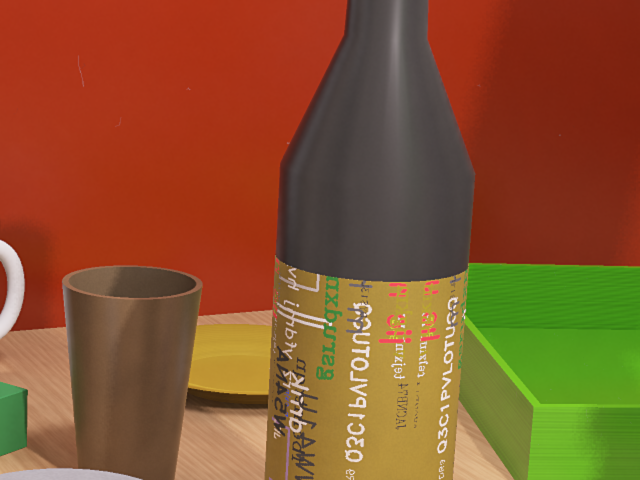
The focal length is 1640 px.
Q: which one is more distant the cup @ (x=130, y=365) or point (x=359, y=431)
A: the cup @ (x=130, y=365)
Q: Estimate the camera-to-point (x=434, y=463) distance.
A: 635 mm
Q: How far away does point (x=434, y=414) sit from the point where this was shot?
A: 629 mm
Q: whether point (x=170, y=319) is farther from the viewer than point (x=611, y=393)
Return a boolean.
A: false
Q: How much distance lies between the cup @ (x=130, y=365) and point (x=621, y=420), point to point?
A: 245 mm
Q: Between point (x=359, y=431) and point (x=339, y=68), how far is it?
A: 137 mm
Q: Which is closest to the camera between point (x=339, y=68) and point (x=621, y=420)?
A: point (x=339, y=68)
